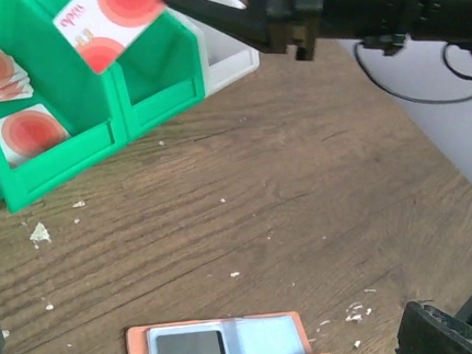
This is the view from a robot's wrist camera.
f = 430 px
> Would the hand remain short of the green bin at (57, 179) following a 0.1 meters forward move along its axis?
Yes
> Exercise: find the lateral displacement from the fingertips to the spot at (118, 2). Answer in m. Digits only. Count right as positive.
-0.054
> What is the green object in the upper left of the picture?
A plastic bin with compartments
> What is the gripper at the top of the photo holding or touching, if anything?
A white and red card
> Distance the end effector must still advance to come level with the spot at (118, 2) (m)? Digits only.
0.235
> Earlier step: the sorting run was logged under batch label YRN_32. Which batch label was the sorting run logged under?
The sorting run was logged under batch label YRN_32.
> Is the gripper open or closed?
The gripper looks closed.
